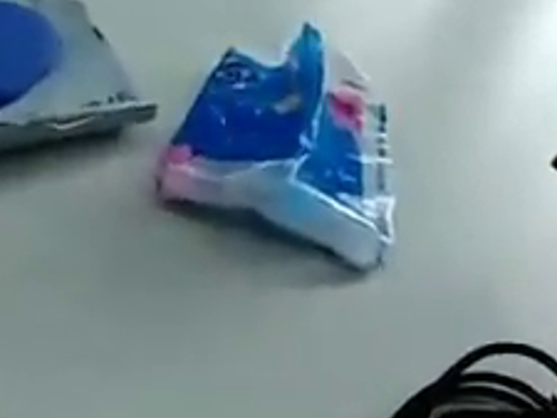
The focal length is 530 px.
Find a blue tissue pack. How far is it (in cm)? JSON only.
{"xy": [310, 110], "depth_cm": 24.7}
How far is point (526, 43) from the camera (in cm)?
52.2
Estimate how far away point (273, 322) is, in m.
0.19
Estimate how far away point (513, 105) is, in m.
0.39
